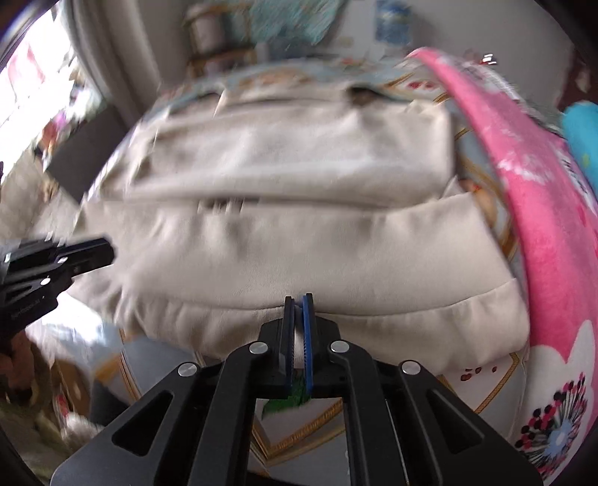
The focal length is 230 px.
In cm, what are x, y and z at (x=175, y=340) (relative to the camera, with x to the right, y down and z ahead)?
(-8.5, 6.5, 13.8)

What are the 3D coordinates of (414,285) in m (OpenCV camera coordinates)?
(0.084, 0.026, 0.146)

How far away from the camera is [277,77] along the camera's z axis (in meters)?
0.382

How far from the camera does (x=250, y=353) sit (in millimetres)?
75

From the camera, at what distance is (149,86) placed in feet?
3.582

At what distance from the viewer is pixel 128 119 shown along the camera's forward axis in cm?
104.7

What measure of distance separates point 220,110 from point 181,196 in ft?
0.539

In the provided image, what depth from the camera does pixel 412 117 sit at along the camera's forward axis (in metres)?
0.245

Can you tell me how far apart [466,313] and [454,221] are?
7.4 centimetres

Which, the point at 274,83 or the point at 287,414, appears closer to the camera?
the point at 287,414

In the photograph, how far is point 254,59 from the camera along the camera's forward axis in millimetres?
966

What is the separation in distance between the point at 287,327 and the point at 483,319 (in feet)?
0.451

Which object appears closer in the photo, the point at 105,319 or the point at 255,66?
the point at 105,319

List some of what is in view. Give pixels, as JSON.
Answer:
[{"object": "pink blanket", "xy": [552, 239]}, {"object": "bed", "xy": [482, 381]}]

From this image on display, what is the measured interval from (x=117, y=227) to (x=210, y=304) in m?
0.158

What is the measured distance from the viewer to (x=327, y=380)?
6.7 centimetres

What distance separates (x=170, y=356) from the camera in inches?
5.74

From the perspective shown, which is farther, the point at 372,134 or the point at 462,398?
the point at 372,134
